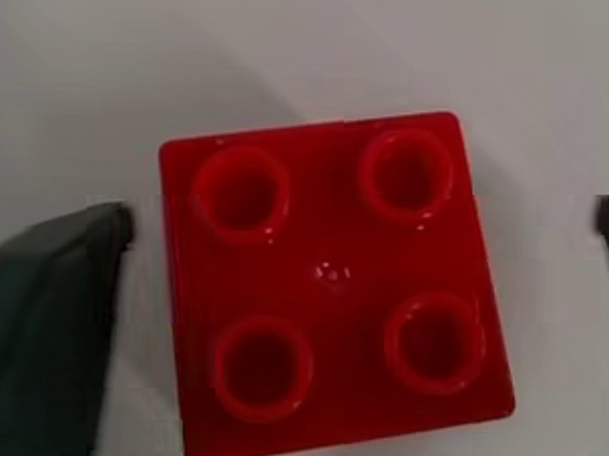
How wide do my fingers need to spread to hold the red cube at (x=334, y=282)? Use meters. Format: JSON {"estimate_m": 0.036}
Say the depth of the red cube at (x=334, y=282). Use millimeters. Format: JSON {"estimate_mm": 88}
